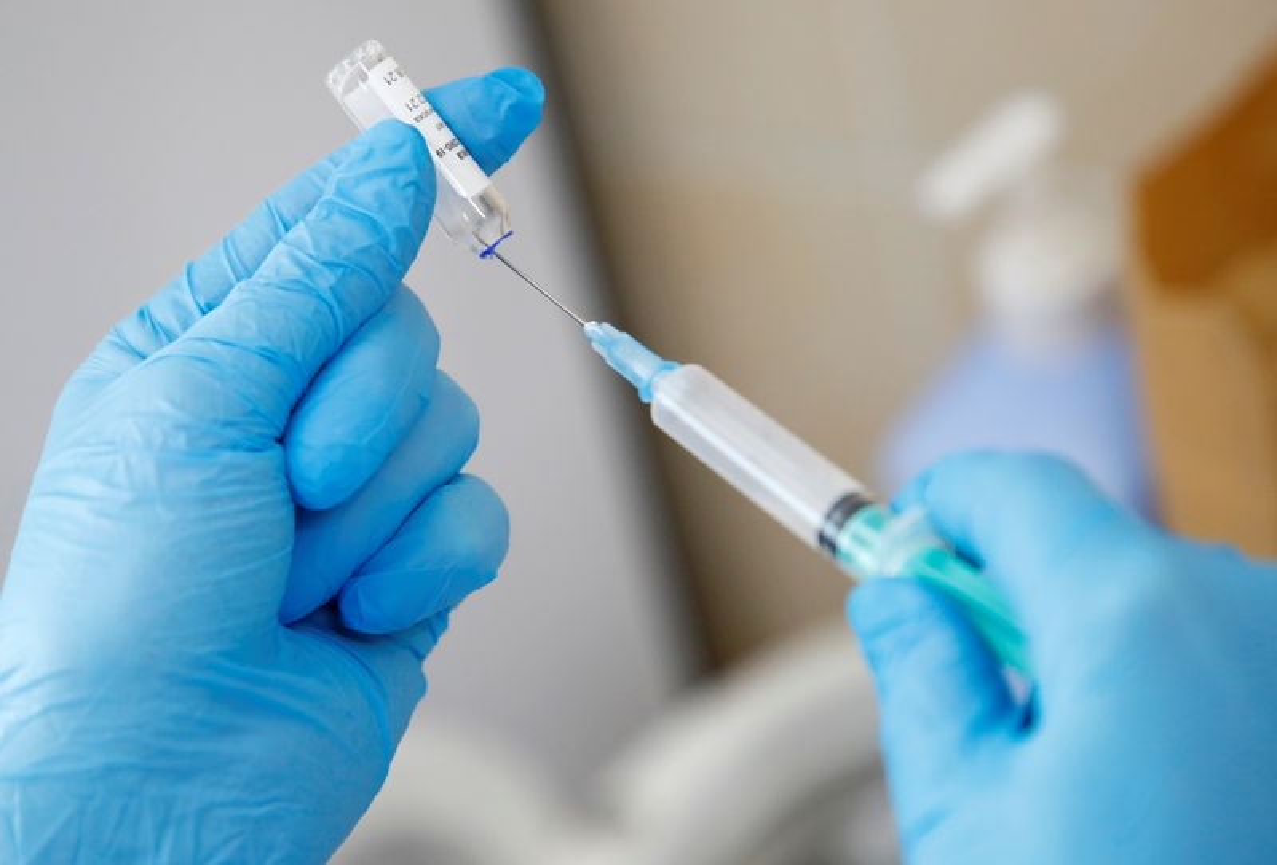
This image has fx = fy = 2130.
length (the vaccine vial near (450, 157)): 4.8 cm
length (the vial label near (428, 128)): 3.3 cm
